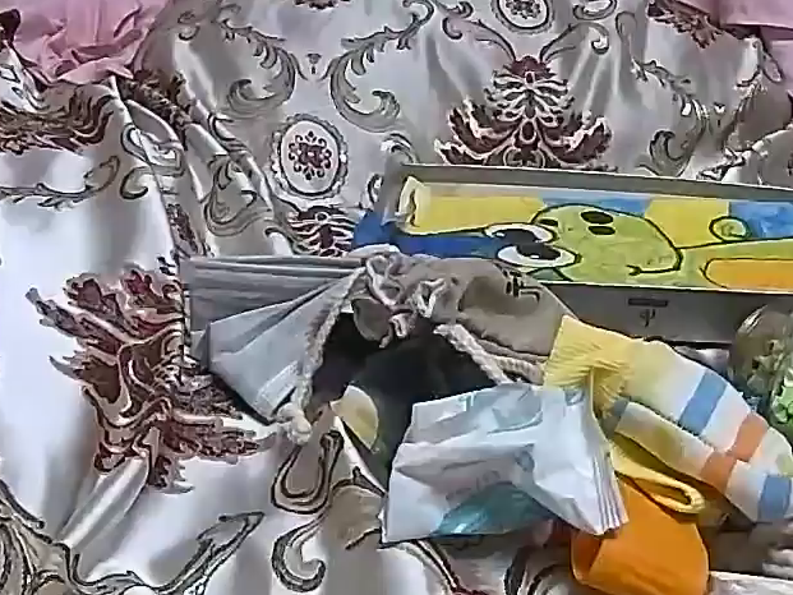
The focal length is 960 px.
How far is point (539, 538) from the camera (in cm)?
35.1
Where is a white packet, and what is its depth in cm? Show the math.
Location: (506, 456)
Endpoints: (392, 465), (610, 456)
Span in pixels = sqrt((610 - 392)^2 + (465 - 456)^2) = 218 px
True span: about 7.2 cm
Depth = focal length * true span / span in pixels = 960 * 7.2 / 218 = 31.7 cm
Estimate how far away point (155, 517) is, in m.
0.362
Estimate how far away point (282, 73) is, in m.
0.802
